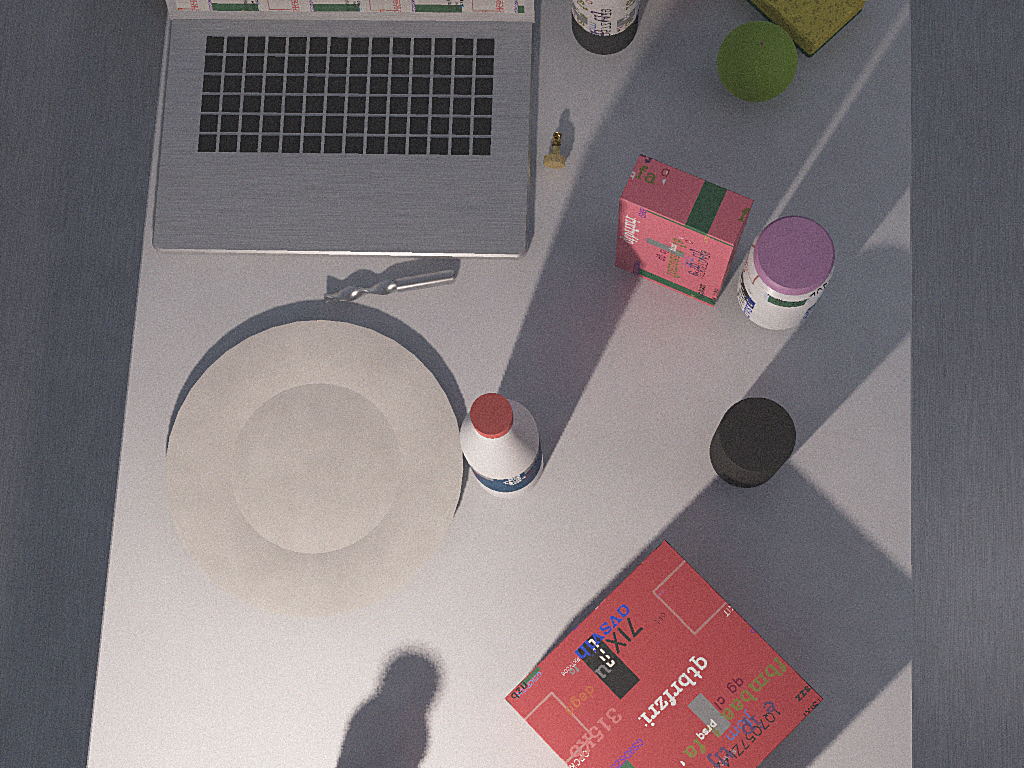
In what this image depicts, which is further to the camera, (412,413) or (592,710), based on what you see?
(412,413)

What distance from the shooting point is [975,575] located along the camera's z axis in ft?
6.943

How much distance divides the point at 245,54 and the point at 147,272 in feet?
0.715

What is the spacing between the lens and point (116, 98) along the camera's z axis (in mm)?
2336

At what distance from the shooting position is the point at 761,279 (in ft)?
3.817

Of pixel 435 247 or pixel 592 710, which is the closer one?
pixel 592 710

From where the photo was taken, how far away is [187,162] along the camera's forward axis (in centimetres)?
131.1

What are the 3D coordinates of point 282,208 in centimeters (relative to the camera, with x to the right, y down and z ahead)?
(-20.4, -15.6, 129.7)

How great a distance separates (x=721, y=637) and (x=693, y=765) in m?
0.099

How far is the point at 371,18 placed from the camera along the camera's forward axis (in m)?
1.329

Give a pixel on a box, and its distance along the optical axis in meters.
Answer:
(679, 229), 1.114 meters

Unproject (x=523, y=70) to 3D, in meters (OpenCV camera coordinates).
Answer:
(0.010, -0.281, 1.313)

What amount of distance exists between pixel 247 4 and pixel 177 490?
443 mm

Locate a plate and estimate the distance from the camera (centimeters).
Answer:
[314,468], 125.6 centimeters

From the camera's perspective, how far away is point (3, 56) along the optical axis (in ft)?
7.746

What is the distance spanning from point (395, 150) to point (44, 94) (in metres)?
1.251

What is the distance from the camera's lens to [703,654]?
3.719 ft

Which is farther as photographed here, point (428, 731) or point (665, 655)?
point (428, 731)

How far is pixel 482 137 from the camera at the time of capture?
1302 mm
